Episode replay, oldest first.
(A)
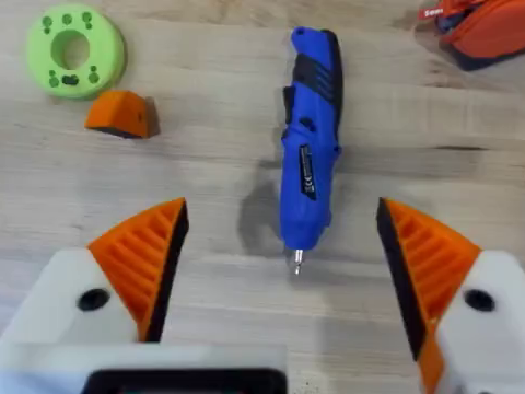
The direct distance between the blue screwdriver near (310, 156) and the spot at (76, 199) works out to 0.239 m.
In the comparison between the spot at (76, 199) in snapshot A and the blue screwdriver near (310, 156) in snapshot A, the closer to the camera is the blue screwdriver near (310, 156) in snapshot A.
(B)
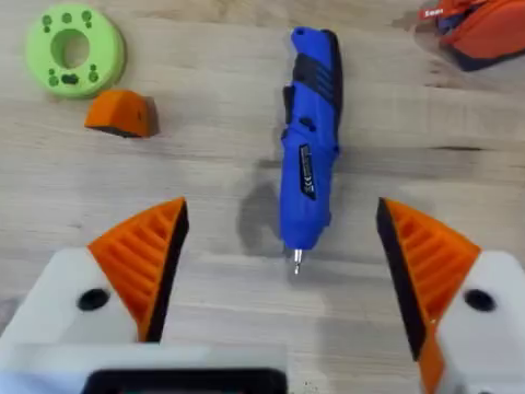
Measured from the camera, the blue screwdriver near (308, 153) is 0.352 m away.
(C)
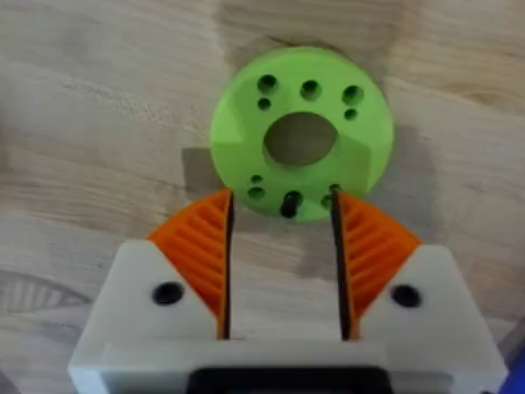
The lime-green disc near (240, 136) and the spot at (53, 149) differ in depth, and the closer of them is the lime-green disc near (240, 136).
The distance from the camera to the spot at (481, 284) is 0.264 m.
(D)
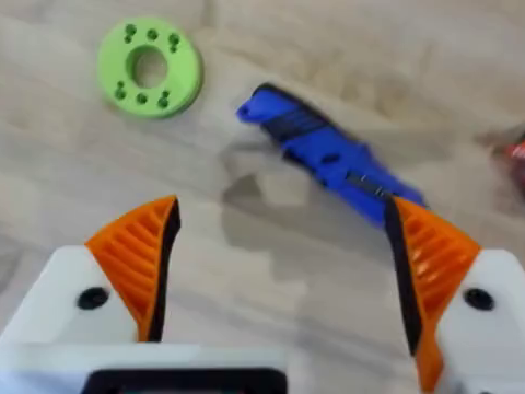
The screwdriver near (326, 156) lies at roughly 0.339 m from the camera.
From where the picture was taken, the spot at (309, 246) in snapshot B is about 0.365 m away.
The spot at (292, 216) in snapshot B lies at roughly 0.358 m from the camera.
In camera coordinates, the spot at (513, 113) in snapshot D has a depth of 0.370 m.
